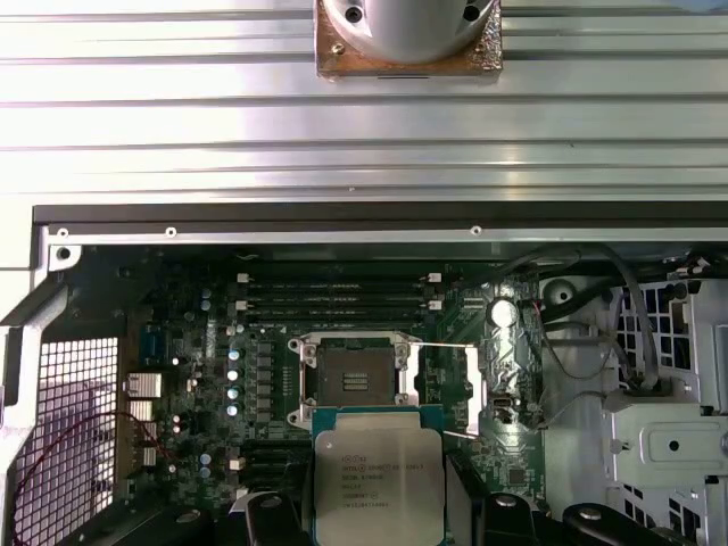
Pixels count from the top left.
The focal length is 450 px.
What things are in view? A processor chip held by a gripper, a green circuit board in an open computer case, some cables and a ridged metal surface are in view.
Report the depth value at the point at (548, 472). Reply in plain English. Looks like 35.0cm.
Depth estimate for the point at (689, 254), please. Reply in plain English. 30.0cm from the camera.
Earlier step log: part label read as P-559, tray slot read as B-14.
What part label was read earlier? The part label read earlier was P-559.
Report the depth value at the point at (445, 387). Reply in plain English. The depth is 34.3cm.
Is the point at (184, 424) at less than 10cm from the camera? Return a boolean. False
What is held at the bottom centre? A computer processor chip
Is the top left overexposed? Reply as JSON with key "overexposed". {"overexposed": true}
